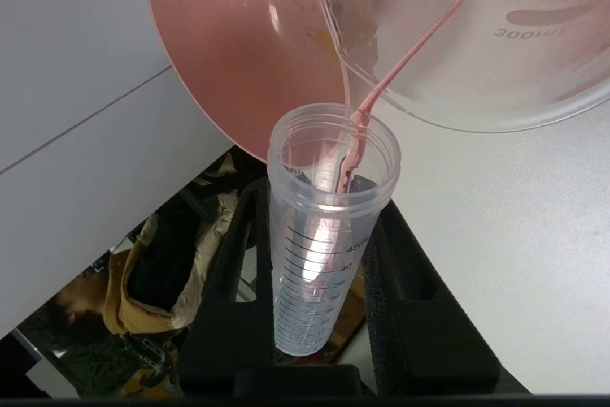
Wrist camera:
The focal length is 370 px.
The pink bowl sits 26.9 cm from the camera.
